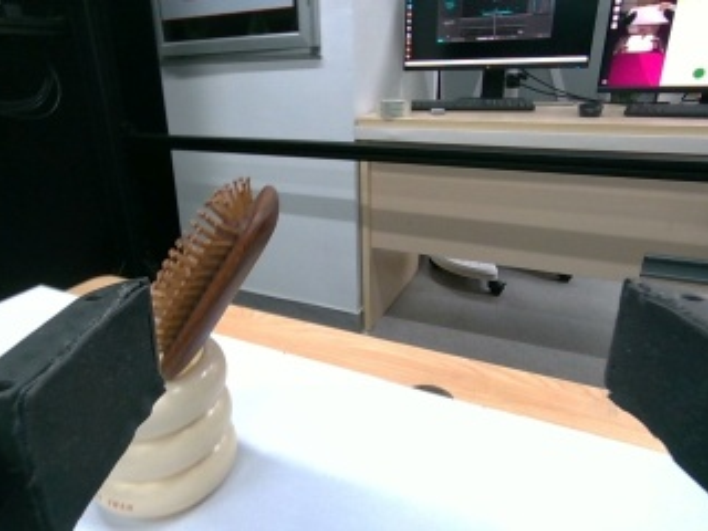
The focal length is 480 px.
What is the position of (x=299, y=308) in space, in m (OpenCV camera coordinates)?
(-0.202, 0.160, 1.785)

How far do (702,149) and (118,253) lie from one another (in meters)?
1.647

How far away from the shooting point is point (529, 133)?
1240mm

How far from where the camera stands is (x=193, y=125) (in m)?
1.658

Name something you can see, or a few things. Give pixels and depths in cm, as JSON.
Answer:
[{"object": "desk", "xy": [578, 209], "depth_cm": 130.3}, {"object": "hairbrush", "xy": [211, 271], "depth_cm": 25.7}, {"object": "cup", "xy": [173, 450], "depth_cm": 29.3}]

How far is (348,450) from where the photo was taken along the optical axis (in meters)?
0.366

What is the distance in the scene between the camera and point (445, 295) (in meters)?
1.969

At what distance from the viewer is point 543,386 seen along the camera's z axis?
1.537 ft

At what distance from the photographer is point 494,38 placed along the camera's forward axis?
5.121ft

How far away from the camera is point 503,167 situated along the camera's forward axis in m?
1.020

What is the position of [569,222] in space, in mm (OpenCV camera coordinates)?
(587, -118, 1329)

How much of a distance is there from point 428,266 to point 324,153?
1.174 meters

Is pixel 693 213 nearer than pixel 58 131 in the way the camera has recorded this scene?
Yes

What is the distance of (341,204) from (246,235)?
4.338 ft

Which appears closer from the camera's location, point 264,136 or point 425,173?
point 425,173

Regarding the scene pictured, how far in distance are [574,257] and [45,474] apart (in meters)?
1.458

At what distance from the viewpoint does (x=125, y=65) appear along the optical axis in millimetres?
1400

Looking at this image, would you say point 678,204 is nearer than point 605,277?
Yes
